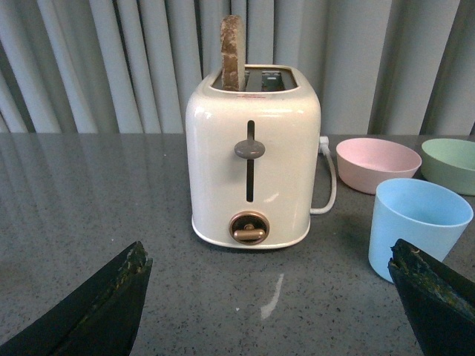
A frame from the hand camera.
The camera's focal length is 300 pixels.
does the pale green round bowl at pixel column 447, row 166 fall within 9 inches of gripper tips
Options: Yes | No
No
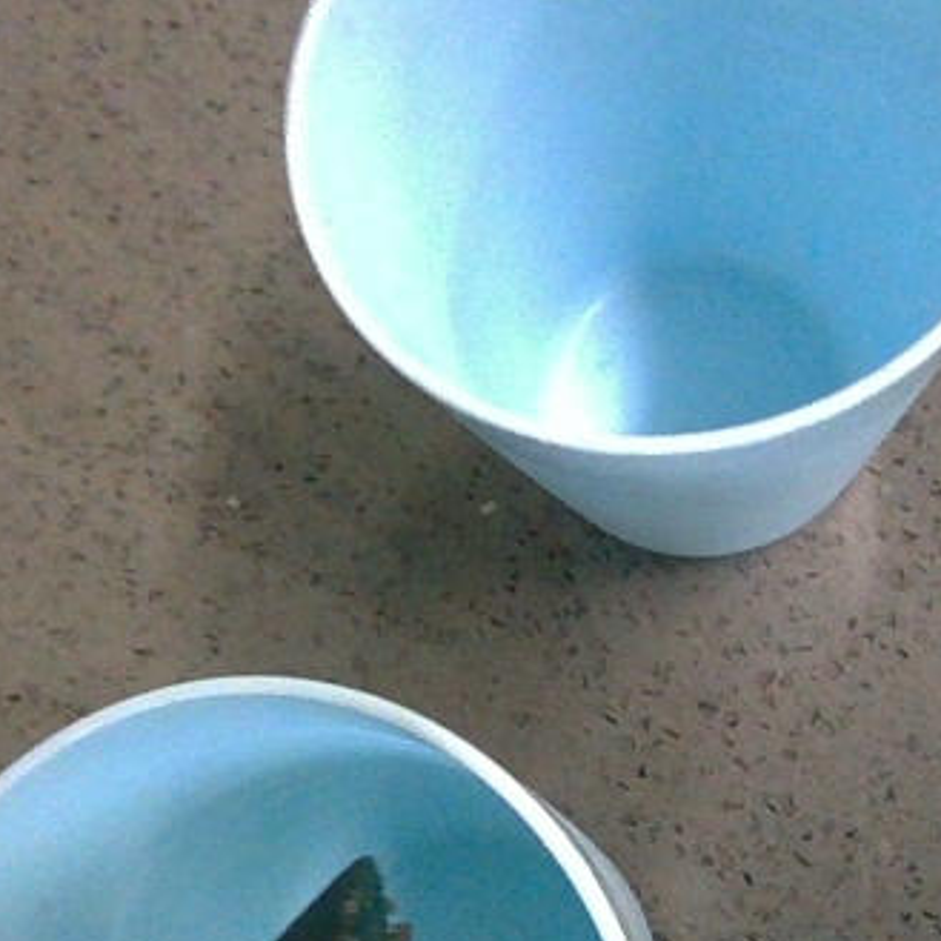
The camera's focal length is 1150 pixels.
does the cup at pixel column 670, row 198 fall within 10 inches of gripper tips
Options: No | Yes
Yes
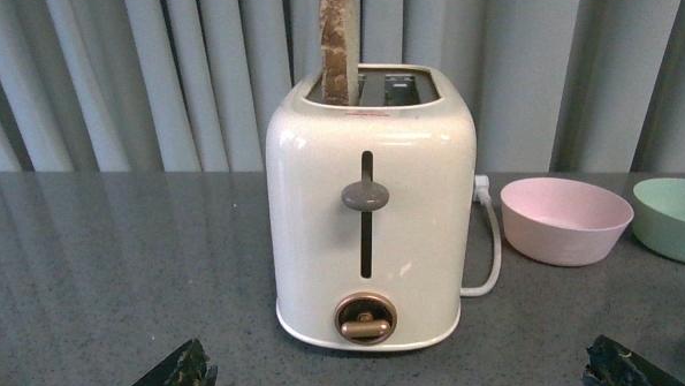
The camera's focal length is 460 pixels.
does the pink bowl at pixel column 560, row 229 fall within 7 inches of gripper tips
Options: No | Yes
No
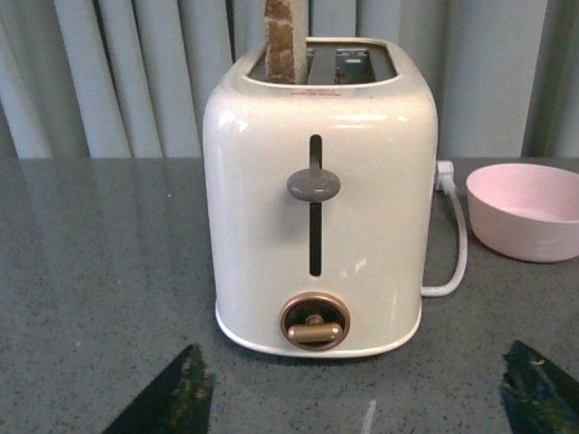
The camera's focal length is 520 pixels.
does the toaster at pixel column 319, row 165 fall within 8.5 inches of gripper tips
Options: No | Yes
Yes
